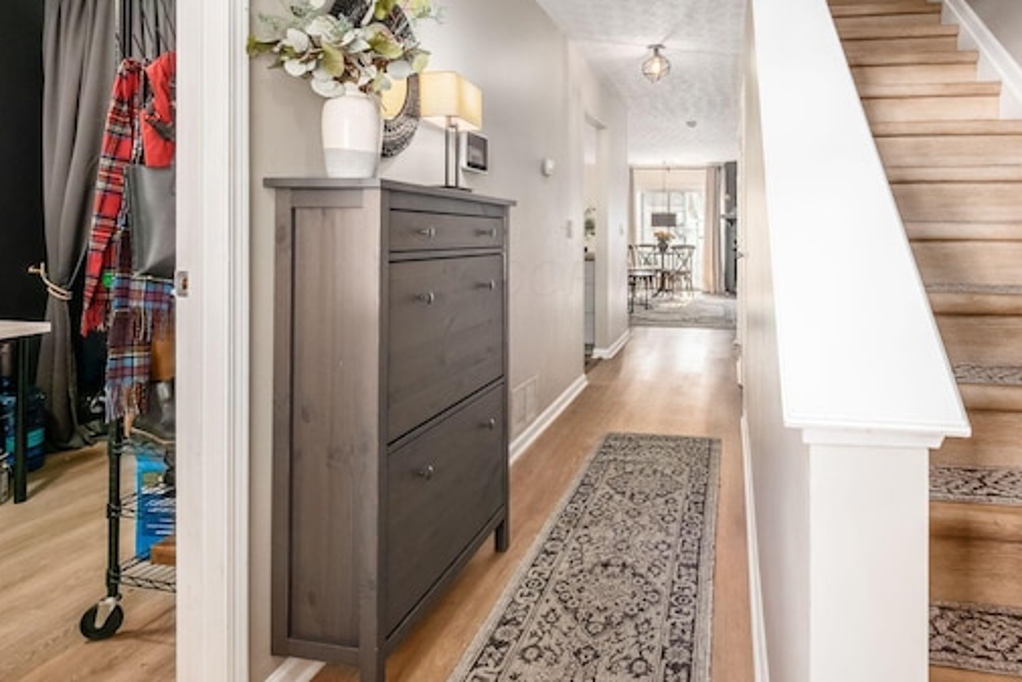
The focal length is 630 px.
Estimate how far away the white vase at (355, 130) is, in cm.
158.4
